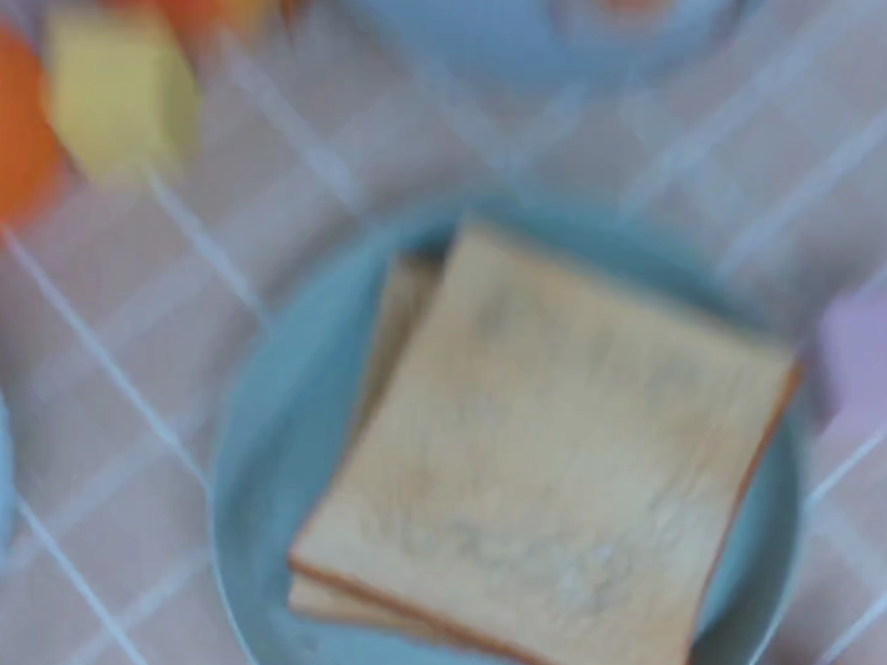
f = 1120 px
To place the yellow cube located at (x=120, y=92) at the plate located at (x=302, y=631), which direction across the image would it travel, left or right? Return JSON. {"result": "right"}
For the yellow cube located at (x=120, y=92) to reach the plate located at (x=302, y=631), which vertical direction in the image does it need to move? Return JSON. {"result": "down"}
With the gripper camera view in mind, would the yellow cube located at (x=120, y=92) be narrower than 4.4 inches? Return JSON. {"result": true}
